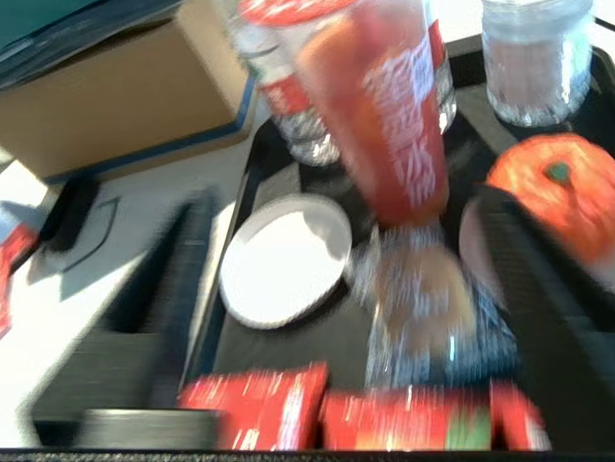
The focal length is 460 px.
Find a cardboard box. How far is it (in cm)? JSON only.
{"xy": [145, 98], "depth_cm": 44.8}
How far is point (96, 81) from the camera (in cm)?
43.3
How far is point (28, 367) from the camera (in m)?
0.396
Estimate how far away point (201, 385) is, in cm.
29.4
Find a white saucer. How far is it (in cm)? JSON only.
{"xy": [289, 248], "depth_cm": 35.7}
